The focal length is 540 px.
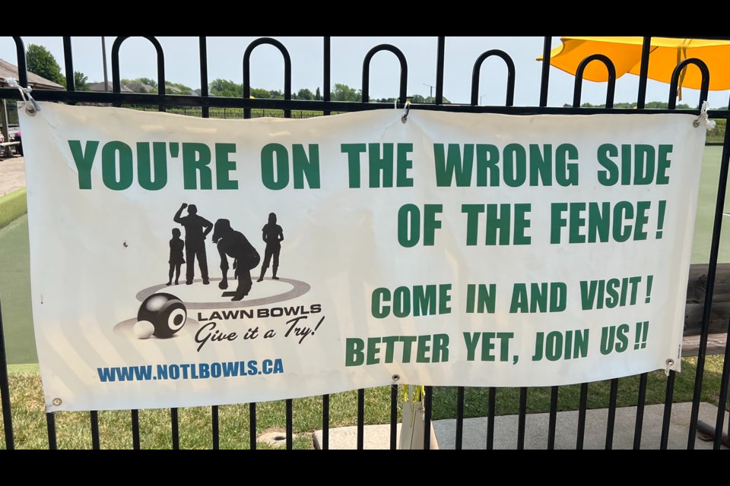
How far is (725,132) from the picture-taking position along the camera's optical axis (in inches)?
90.7

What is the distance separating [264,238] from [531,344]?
1.20m

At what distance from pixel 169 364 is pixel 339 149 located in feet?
3.44

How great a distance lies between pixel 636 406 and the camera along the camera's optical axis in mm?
4121

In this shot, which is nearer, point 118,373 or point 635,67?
point 118,373

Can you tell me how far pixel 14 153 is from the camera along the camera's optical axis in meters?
20.9

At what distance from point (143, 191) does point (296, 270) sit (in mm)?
616

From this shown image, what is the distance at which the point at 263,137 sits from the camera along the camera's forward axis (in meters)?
1.96

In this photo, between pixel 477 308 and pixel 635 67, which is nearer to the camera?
pixel 477 308

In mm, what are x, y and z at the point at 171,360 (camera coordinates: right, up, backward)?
(-740, -449, -2051)

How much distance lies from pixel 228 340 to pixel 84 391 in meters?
0.57

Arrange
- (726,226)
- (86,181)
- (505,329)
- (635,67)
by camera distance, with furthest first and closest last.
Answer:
1. (726,226)
2. (635,67)
3. (505,329)
4. (86,181)

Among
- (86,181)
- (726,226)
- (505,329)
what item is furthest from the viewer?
(726,226)

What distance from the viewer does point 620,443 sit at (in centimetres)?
356

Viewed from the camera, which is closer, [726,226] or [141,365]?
[141,365]

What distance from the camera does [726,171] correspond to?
2348 mm

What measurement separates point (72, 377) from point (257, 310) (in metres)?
0.73

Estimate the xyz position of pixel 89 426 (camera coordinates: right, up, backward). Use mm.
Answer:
(-1848, -1231, -3598)

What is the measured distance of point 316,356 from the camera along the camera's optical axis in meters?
2.12

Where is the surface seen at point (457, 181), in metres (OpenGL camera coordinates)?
(0.36, 0.24, -2.10)

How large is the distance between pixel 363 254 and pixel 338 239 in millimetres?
115

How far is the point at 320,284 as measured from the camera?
2.07 m

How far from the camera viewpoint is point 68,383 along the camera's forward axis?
6.62 ft
